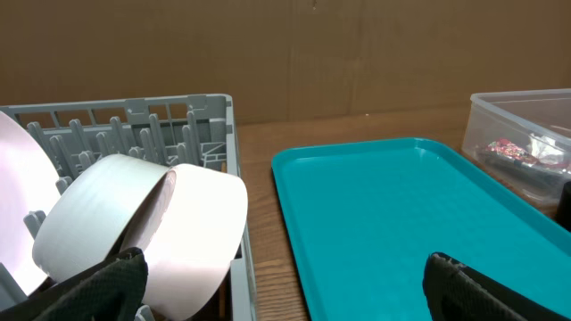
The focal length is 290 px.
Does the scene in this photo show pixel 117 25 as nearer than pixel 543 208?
No

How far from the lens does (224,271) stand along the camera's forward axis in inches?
7.13

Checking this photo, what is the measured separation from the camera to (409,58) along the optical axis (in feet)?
2.031

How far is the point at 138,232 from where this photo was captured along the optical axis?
0.637ft

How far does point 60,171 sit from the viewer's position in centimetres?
39.7

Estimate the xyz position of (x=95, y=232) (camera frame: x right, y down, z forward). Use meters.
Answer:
(-0.122, 0.045, 0.183)

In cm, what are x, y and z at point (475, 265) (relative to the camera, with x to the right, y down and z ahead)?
(19.3, 10.7, 29.4)

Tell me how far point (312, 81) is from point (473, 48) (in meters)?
0.376

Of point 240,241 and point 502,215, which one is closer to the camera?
point 240,241

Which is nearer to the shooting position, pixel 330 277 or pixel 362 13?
pixel 330 277

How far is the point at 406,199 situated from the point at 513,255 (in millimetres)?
126

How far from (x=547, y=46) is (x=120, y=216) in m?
0.933

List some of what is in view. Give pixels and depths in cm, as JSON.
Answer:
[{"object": "rack", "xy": [178, 116], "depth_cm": 47.4}, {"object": "white bowl", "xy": [201, 231], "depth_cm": 18.6}]

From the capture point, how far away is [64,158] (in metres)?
0.398

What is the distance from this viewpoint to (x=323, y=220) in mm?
354

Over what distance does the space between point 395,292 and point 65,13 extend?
23.60 inches

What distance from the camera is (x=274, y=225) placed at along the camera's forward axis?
35.2cm

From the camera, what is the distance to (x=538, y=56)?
0.691 meters
